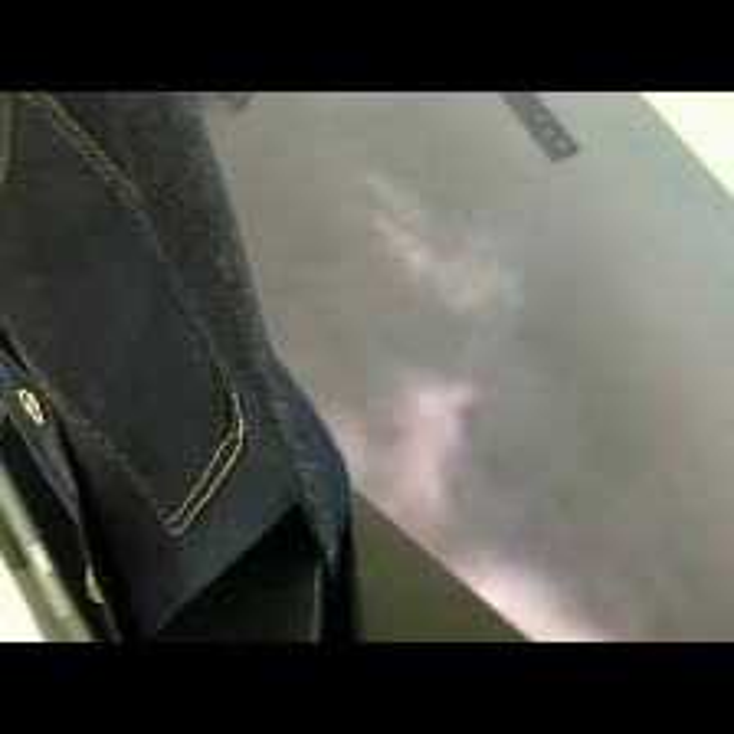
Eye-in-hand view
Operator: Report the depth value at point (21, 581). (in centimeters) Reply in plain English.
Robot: It's roughly 59.1 cm from the lens.
